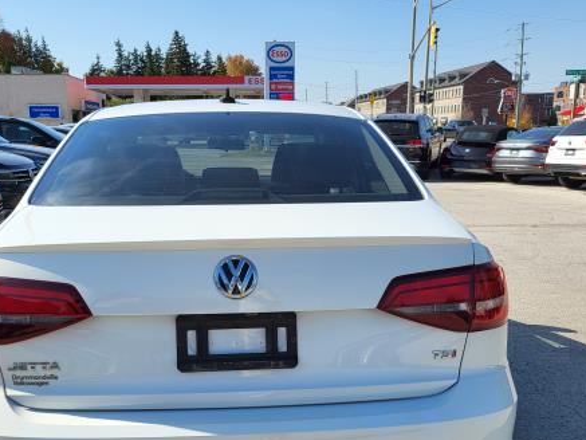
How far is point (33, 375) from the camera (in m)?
1.739
